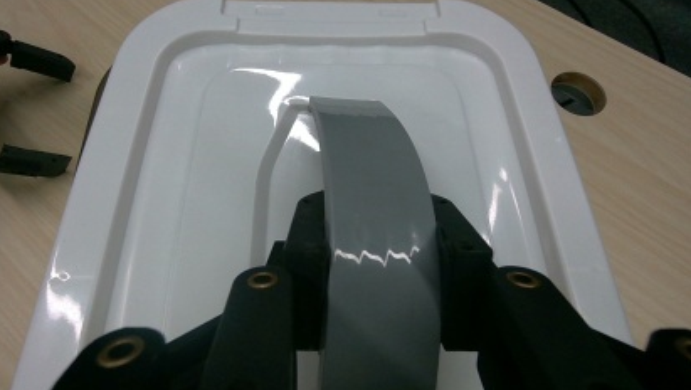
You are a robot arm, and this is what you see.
In this image, the depth of the spot at pixel (27, 313) is roughly 24.7 centimetres.
The spot at pixel (601, 103) and the spot at pixel (27, 313) are 49.2 centimetres apart.
From the viewpoint of this photo, the spot at pixel (606, 79) is 34.2 centimetres away.
The Euclidean distance from the spot at pixel (10, 140) to the spot at pixel (661, 221) measures 53.0 centimetres.
The distance between the lens and the spot at pixel (601, 103) is 33.8 centimetres.
The range from the camera to the spot at pixel (590, 147) is 31.2 centimetres.
In camera coordinates, the spot at pixel (10, 140) has a depth of 29.9 centimetres.
